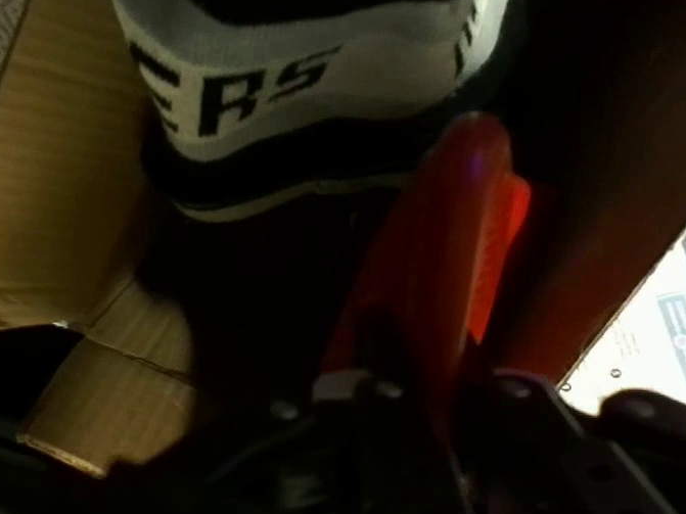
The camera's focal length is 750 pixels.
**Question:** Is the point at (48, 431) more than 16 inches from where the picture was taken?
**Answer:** no

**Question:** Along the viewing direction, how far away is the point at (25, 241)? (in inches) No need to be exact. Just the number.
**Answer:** 12

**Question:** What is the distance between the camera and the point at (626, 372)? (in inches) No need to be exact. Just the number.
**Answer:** 18

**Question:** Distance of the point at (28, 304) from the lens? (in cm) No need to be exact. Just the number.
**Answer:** 31

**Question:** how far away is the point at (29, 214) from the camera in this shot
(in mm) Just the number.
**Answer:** 292

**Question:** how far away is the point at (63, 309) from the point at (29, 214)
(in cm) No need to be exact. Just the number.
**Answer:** 6

